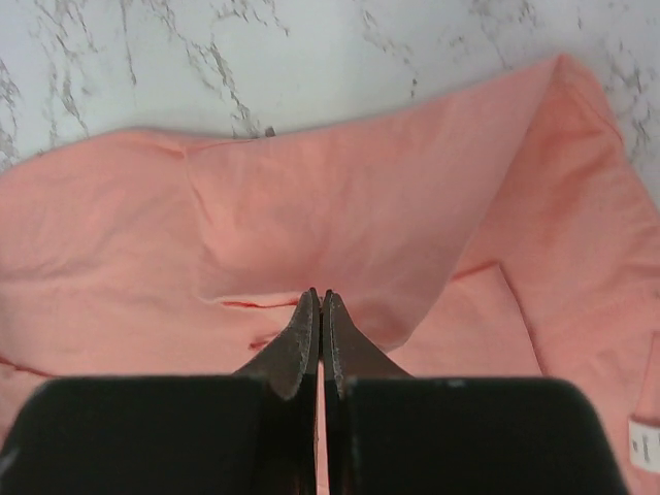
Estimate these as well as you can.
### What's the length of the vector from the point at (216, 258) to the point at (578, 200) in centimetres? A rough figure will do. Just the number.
23

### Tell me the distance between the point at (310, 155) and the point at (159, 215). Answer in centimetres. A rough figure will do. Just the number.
14

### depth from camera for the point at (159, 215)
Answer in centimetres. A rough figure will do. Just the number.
31

